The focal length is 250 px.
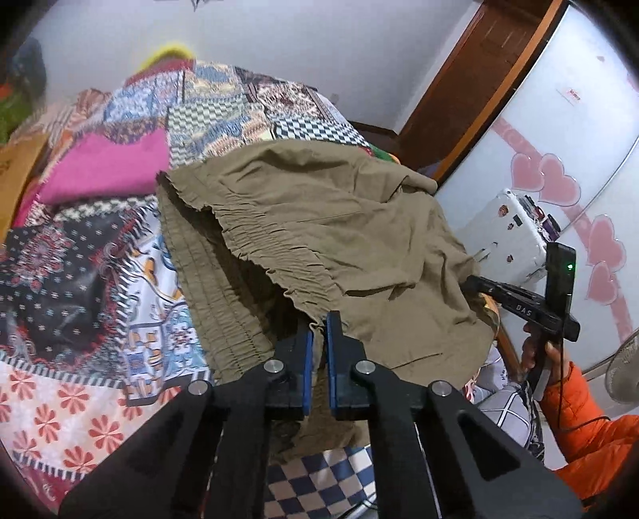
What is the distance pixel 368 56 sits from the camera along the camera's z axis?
4.531ft

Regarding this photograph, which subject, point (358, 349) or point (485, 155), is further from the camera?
point (485, 155)

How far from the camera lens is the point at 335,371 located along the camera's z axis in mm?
82

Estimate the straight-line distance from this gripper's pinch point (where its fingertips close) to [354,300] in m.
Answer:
0.083

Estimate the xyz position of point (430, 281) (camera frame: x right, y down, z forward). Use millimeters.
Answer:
(136, 28, 280)

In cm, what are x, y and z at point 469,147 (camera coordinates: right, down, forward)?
(85.8, -63.3, 111.3)

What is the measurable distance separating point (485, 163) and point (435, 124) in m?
1.009

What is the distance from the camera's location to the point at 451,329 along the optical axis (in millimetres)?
235

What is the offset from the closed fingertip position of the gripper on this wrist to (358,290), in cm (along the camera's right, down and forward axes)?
(3.5, -0.6, 8.6)

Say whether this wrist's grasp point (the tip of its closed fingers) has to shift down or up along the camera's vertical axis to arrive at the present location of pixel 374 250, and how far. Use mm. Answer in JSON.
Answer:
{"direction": "up", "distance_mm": 43}

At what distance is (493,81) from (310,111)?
185.4cm

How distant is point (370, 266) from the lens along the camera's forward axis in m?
0.250

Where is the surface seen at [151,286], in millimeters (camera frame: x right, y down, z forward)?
(-168, 29, 204)

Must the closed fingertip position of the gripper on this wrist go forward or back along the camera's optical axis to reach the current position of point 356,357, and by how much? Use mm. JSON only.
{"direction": "back", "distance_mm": 41}

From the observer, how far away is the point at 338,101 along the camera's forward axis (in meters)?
1.714

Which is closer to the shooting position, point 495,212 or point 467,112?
point 495,212

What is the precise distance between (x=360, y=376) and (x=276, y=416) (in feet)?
0.103

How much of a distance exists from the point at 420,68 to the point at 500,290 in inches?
92.06

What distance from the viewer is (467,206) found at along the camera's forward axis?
123.8cm

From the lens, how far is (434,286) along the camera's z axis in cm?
27.6

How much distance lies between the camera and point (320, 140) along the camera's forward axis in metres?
0.486

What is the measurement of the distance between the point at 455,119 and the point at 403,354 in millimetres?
2198

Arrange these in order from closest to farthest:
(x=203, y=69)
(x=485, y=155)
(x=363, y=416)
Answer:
(x=363, y=416) → (x=203, y=69) → (x=485, y=155)

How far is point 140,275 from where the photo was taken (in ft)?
0.733

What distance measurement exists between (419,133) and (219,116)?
2087 mm

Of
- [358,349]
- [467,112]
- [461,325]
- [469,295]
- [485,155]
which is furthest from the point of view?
[467,112]

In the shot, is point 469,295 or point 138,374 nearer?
point 138,374
